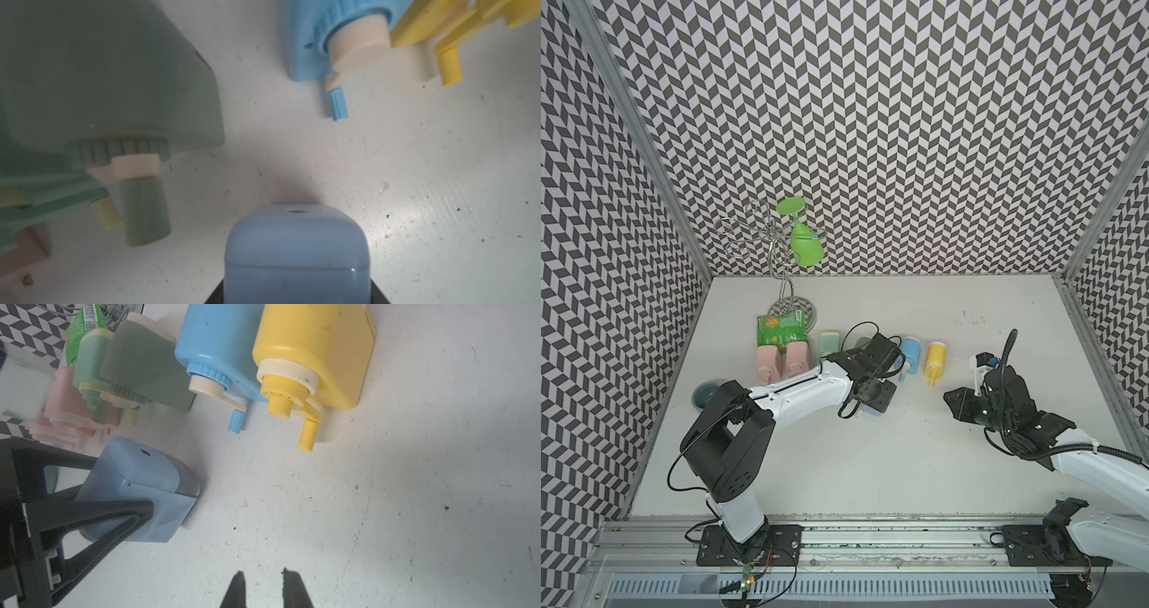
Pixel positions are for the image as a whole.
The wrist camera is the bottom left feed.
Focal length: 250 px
- Is the TCP nearer the greyish translucent tray @ (187,487) or the yellow crank sharpener @ (312,323)?
- Pretty sure it's the yellow crank sharpener.
- how far to strafe and how far to raise or lower to aim at the blue crank sharpener @ (219,327)
- Go 2.1 cm to the left and 7.4 cm up.
- Would moving the gripper 27 cm in its pointing direction leave it still before the blue crank sharpener @ (219,327)?
- no
